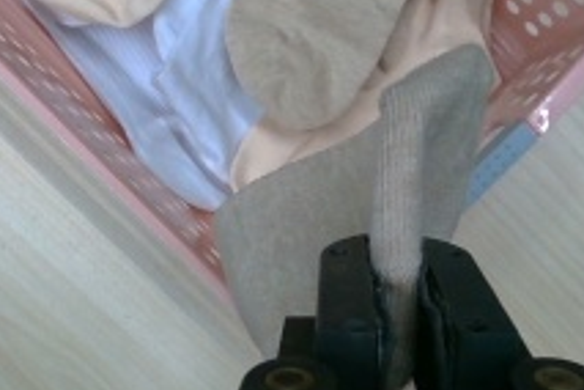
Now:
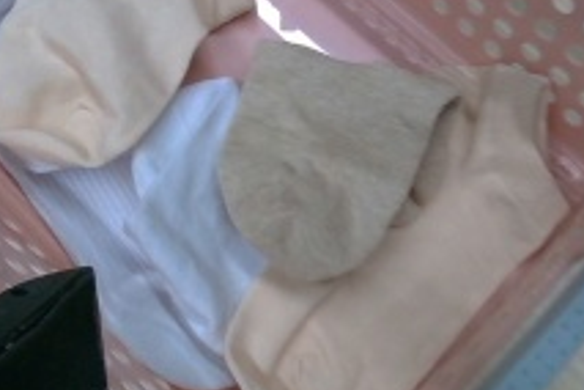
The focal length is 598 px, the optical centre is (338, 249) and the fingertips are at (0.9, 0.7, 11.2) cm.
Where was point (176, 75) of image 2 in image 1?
out of view
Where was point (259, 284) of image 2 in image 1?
[256, 129]
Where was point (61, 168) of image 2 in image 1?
[89, 24]
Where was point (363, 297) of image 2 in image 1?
[336, 145]
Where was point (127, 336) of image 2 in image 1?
[155, 166]
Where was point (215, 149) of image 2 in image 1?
[221, 16]
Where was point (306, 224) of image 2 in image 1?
[296, 84]
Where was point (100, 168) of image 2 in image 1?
[125, 28]
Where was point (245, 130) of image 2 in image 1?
out of view
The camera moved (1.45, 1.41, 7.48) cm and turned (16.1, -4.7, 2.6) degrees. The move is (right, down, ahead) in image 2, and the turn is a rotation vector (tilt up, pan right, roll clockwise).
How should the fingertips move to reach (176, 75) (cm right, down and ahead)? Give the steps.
Match in image 1: out of view, so can't triangulate
Estimated depth ≈ 25.0 cm
Right of the camera = (x - centre x) * depth / focal length = (176 - 338) * 25.0 / 598 = -6.8 cm
Down from the camera = (y - centre y) * depth / focal length = (75 - 249) * 25.0 / 598 = -7.3 cm
From the fingertips = (right, down, depth) - fingertips = (-6.8, -7.3, 25.0) - (0.9, 0.7, 11.2) = (-7.7, -8.0, 13.8) cm
If I closed now, would that point be between the fingertips? no
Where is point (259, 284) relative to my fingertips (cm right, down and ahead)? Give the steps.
Match in image 1: (256, 129)
Lens distortion: small
Corrected for the turn = (256, 129) rotated by (-16.1, 4.7, -2.6) degrees = (305, 302)
Parallax in x = 305 - 259 = 46 px
Pixels from centre = 305 - 338 = -33 px
Depth = (focal length * move right - pixels from centre * move ahead) / parallax = (598 * 1.45 - (-33) * 7.48) / 46 = (867.1 - (-246.84)) / 46 = 1113.94 / 46 = 24.2 cm
Right of the camera = (x - centre x) * depth / focal length = (259 - 338) * 24.2 / 598 = -3.2 cm
Down from the camera = (y - centre y) * depth / focal length = (284 - 249) * 24.2 / 598 = 1.4 cm
From the fingertips = (right, down, depth) - fingertips = (-3.2, 1.4, 24.2) - (0.9, 0.7, 11.2) = (-4.1, 0.7, 13.0) cm
If I closed now, would that point be between the fingertips? no
